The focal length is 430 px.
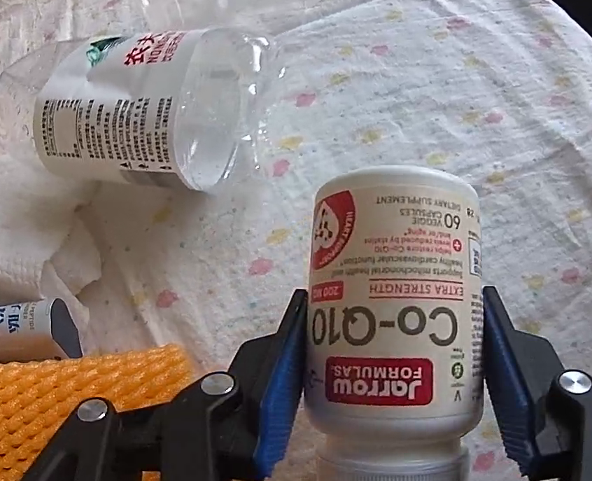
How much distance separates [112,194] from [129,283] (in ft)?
0.142

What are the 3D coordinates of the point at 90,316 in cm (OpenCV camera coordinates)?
(-8.8, 3.3, 16.7)

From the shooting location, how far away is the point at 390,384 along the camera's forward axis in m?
0.087

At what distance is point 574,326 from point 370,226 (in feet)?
0.366

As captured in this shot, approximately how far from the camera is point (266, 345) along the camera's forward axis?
0.324 feet

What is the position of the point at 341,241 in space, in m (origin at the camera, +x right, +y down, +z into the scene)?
(0.011, 0.000, 0.100)

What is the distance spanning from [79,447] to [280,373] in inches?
1.80

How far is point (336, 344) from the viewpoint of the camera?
0.095m

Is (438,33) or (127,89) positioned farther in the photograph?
(438,33)

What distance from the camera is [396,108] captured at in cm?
18.7

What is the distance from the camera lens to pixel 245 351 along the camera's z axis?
3.85 inches

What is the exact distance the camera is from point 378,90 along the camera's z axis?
0.191 meters

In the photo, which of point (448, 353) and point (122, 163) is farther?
point (122, 163)

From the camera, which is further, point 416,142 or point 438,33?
point 438,33

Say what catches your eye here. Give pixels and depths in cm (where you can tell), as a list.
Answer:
- table (533,129): 17.7 cm
- clear plastic water bottle (141,115)
- orange foam net (15,430)
- white paper towel (22,241): 14.9 cm

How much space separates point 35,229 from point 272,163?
0.352 feet

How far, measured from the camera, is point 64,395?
0.119 m

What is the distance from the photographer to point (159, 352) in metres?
0.137
